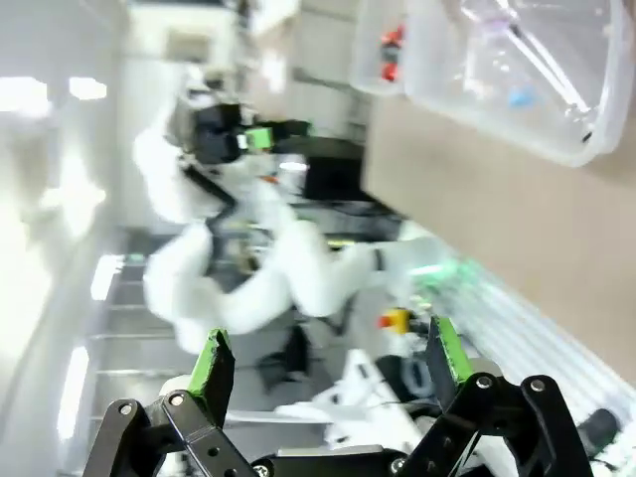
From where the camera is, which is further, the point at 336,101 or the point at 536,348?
the point at 336,101

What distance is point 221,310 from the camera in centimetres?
87.9

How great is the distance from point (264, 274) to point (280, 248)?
3.01 inches

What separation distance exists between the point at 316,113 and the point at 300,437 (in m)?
3.033

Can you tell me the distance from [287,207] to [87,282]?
2708mm

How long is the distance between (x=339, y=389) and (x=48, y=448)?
2.650 m

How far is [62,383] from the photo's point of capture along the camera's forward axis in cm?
248.2

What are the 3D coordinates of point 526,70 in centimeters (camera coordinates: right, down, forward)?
(33.1, -28.1, 46.1)

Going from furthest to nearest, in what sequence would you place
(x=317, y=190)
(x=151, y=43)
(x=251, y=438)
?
(x=151, y=43), (x=251, y=438), (x=317, y=190)

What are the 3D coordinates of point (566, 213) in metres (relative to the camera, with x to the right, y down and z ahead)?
(0.355, -0.047, 0.430)

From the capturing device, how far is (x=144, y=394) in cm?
288.9

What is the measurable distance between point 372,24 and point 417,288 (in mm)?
701

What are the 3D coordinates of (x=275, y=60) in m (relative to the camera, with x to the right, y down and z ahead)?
(-0.254, -1.102, 1.937)

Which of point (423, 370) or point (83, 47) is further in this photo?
point (83, 47)

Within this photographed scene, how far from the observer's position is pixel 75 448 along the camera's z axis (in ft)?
7.578

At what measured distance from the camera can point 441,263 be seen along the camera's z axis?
903 mm

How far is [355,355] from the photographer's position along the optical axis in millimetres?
1186

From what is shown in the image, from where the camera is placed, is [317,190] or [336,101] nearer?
[317,190]

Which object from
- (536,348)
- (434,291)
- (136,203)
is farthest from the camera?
(136,203)

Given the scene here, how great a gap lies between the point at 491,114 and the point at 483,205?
0.161 meters

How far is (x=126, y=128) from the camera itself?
4.322m

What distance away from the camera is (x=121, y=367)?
3.027 metres

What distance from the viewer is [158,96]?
4.307 metres
